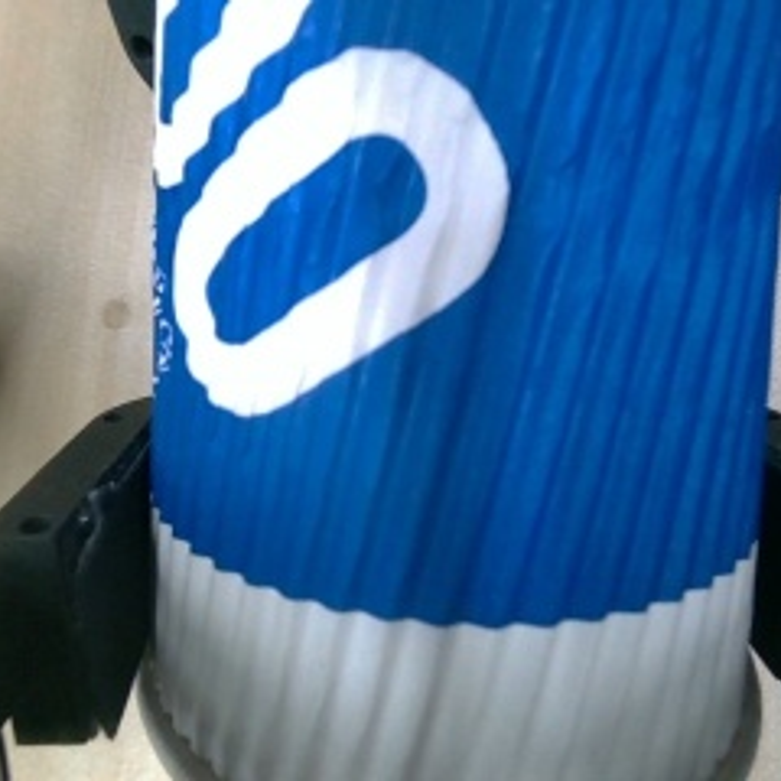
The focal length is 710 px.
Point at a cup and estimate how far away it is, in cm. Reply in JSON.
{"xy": [473, 327], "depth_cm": 4.8}
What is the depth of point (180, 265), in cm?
5.9
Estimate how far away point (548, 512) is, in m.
0.050
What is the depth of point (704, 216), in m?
0.050
